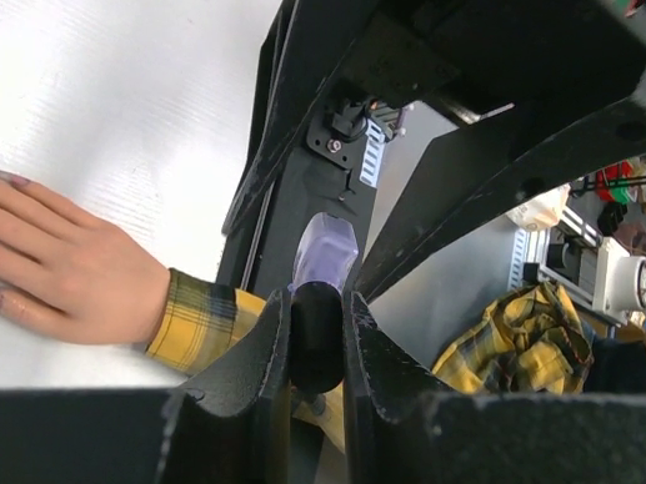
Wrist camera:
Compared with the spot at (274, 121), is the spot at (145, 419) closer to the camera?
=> yep
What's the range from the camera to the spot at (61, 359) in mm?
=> 346
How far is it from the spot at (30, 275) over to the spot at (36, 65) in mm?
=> 146
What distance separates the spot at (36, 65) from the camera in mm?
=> 337
